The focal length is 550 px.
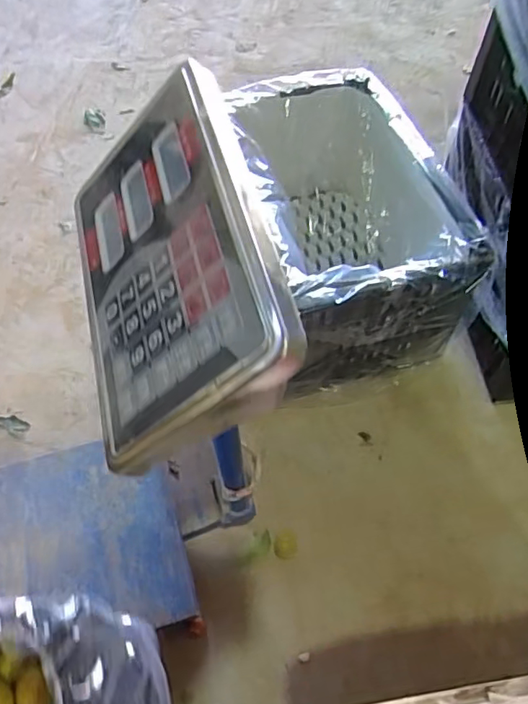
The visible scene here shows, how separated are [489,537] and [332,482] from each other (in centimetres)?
26.4

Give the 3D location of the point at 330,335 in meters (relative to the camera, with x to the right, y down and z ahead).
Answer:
(0.100, -0.026, 0.828)

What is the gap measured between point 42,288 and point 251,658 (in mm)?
807

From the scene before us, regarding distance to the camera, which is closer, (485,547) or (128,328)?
(128,328)

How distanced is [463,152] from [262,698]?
0.978 metres

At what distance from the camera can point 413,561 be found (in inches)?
33.49

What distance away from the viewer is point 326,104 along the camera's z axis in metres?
1.025

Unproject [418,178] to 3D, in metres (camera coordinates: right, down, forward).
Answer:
(0.250, -0.281, 0.885)

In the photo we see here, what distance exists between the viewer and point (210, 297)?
0.290m

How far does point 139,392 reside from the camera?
12.52 inches

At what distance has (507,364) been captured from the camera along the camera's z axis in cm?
95.6

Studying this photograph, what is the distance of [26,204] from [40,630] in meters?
1.083

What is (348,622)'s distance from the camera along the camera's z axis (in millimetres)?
806

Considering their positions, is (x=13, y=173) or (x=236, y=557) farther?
(x=13, y=173)

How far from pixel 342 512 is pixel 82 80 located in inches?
52.38

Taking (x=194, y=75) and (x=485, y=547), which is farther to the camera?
(x=485, y=547)

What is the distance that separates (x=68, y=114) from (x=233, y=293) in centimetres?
141.3

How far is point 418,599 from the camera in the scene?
2.696ft

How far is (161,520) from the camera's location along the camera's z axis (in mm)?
808

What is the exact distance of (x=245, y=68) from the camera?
1.525 m

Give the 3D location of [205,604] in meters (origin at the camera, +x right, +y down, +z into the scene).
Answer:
(-0.089, 0.381, 0.825)

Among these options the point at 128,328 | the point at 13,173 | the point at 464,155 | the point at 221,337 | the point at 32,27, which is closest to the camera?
the point at 221,337

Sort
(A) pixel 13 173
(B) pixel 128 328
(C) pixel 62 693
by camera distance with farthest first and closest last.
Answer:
1. (A) pixel 13 173
2. (C) pixel 62 693
3. (B) pixel 128 328
